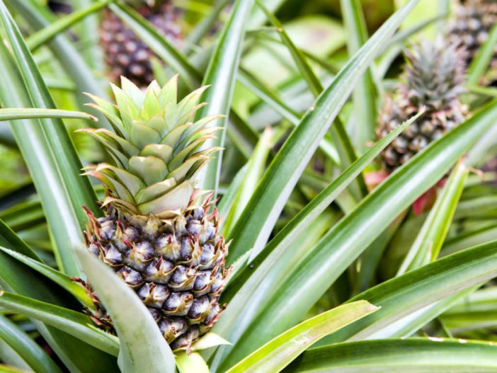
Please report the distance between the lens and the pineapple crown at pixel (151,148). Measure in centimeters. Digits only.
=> 52.6
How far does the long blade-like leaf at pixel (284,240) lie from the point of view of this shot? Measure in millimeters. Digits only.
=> 571
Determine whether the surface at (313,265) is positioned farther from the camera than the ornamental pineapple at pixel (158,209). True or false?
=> True
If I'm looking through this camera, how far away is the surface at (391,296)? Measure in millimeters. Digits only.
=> 602
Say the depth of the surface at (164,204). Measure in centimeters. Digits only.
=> 54.9
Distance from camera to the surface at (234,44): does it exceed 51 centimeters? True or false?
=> True
